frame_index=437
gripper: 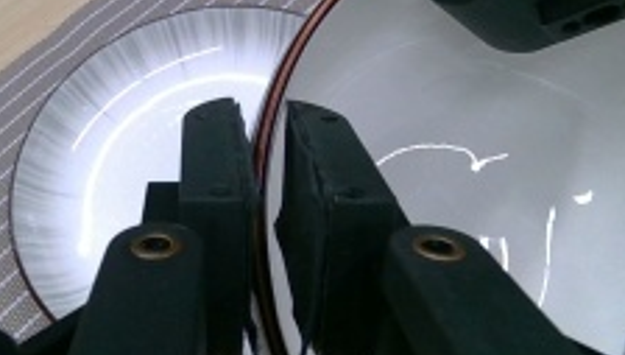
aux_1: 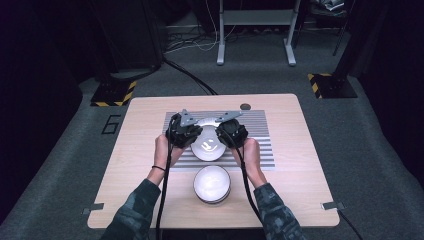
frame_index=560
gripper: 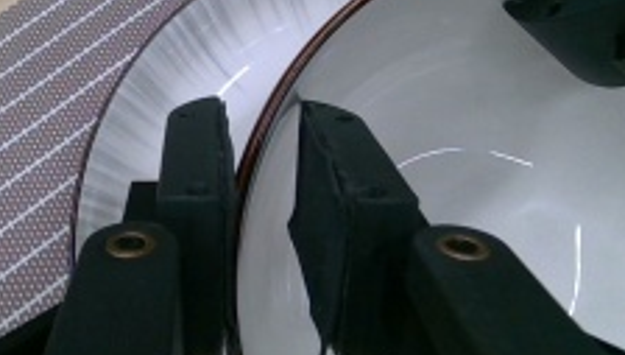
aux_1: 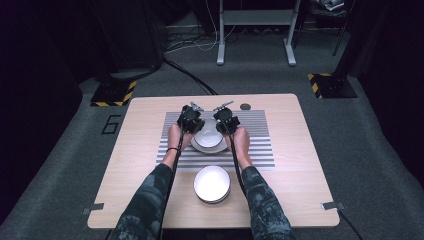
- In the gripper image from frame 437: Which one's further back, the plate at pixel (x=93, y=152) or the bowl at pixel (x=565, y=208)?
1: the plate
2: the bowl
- 1
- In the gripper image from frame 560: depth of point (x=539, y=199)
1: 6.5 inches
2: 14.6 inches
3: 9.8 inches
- 1
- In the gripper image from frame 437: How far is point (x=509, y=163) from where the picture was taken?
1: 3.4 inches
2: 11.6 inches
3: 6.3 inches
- 3
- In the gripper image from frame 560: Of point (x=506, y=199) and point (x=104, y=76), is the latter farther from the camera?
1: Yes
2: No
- 1
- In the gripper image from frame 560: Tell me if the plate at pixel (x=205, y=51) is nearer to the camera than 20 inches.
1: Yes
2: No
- 1
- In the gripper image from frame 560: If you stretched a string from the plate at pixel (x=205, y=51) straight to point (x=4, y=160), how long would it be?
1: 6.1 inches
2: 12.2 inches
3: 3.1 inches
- 3
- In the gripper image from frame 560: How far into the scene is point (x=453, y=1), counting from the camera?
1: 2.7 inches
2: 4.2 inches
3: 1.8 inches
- 2
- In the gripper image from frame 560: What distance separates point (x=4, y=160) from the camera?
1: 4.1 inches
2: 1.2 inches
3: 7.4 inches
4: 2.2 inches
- 3
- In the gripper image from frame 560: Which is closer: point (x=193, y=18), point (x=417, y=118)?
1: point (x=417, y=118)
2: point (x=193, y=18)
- 1
